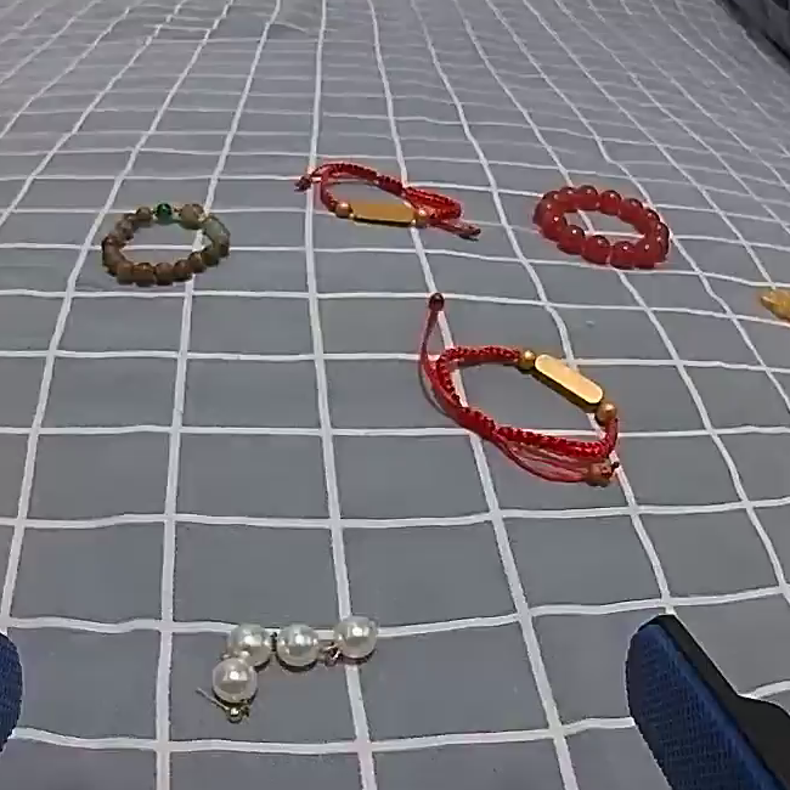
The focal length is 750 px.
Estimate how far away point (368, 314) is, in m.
0.30
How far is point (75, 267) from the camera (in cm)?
30.9
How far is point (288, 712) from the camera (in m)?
0.18
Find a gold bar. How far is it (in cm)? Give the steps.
Location: (554, 373)
Opposite edges: (536, 360), (600, 402)
Span in the image = sqrt((600 - 536)^2 + (402 - 360)^2) = 77 px
Real span ≈ 2.9 cm
Depth = focal length * real span / span in the image = 750 * 2.9 / 77 = 28.2 cm
